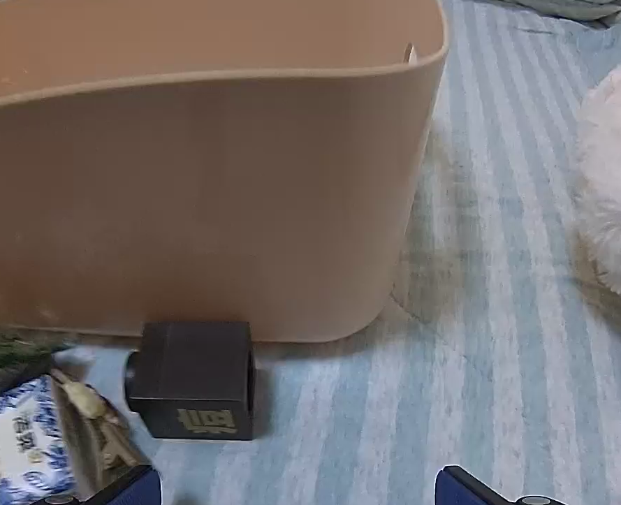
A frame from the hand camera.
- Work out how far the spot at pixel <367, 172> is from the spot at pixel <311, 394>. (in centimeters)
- approximately 9.0 centimeters
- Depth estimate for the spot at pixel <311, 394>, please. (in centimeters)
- approximately 18.9 centimeters
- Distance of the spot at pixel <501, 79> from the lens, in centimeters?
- approximately 40.5 centimeters
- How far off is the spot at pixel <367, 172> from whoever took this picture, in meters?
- approximately 0.143 meters
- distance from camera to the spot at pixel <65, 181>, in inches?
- approximately 5.5 inches
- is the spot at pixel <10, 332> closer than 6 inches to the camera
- nope
